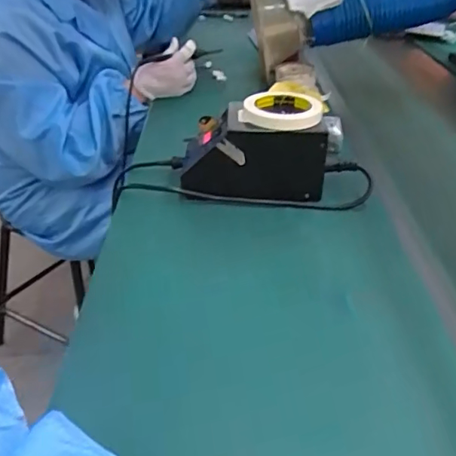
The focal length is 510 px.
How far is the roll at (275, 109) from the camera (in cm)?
65.9
